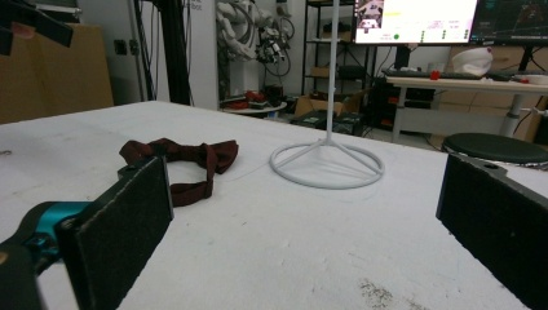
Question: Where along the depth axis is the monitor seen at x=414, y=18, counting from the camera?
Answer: ~4.8 ft

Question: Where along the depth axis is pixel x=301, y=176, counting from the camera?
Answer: ~1.0 ft

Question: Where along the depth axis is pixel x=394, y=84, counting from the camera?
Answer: ~4.3 ft

